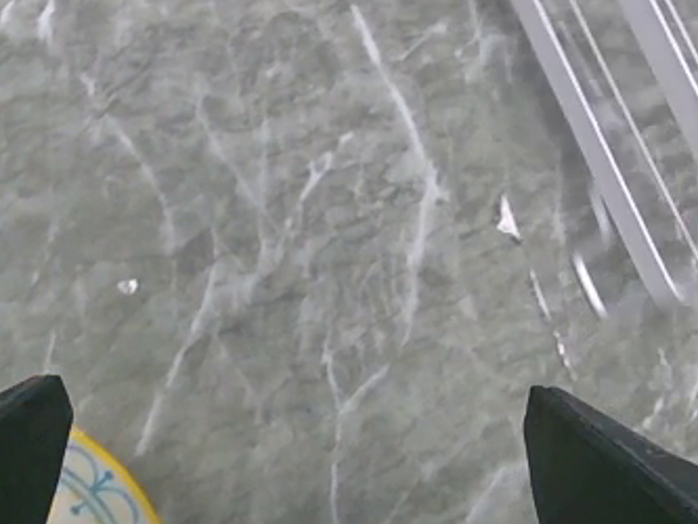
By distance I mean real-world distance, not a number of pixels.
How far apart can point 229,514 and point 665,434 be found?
20.9cm

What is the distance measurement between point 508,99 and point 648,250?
4.03 inches

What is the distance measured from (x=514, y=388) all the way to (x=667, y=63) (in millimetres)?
200

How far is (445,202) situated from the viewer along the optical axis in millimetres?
383

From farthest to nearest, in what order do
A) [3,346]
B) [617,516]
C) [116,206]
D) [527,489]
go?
[527,489] → [116,206] → [3,346] → [617,516]

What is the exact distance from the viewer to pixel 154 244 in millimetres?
335

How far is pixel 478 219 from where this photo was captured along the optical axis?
1.266 feet

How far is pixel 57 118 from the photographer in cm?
33.6

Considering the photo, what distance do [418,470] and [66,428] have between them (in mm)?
219

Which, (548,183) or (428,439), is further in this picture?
(548,183)

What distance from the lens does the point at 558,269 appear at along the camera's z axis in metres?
0.392

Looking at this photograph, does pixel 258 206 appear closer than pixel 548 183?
Yes

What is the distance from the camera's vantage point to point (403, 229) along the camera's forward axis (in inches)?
14.65

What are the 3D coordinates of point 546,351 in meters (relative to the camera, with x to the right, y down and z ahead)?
(0.090, 0.041, 0.378)

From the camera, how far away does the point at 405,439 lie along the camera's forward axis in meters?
0.346

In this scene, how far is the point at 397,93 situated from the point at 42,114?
159 mm

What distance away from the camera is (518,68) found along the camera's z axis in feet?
1.368

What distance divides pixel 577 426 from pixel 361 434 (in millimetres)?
226

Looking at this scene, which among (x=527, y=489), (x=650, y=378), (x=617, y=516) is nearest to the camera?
(x=617, y=516)

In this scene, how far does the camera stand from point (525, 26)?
0.426 metres

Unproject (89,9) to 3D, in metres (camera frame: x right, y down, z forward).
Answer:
(-0.112, -0.108, 0.354)

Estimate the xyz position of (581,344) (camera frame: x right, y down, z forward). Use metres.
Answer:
(0.109, 0.039, 0.385)

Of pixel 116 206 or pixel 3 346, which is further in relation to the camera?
pixel 116 206
